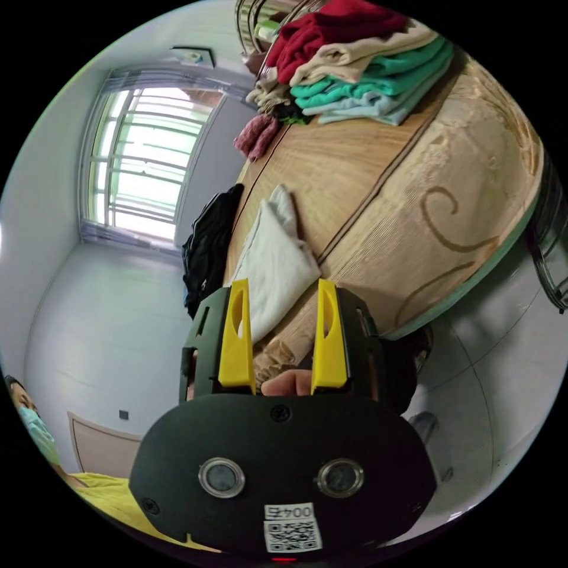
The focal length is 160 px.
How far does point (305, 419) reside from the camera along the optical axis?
43mm

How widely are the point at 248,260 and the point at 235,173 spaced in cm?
216.8

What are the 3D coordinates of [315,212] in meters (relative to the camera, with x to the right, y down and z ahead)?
(0.055, -0.136, 0.278)

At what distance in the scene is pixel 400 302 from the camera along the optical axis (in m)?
0.191

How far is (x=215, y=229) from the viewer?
100.2 cm

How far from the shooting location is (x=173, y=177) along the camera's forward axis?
6.077ft

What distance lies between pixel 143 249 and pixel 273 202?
3.364m

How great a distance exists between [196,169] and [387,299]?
8.673 ft

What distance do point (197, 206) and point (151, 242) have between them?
1188 mm

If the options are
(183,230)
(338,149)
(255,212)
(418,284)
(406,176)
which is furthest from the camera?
(183,230)

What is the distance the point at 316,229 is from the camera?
0.265 metres

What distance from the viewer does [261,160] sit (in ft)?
2.713

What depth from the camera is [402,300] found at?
18.9 centimetres

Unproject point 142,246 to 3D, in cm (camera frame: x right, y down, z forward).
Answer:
(-267.2, -76.5, 232.9)

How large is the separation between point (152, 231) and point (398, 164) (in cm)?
356.6

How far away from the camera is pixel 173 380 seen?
1.576 m

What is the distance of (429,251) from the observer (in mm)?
144

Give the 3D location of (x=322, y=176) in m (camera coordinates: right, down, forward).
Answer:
(0.074, -0.223, 0.281)

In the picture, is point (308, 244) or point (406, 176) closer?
point (406, 176)

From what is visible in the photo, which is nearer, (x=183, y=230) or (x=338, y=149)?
(x=338, y=149)

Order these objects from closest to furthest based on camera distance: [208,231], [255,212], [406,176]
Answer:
[406,176], [255,212], [208,231]

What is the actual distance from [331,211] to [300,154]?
32.4 cm
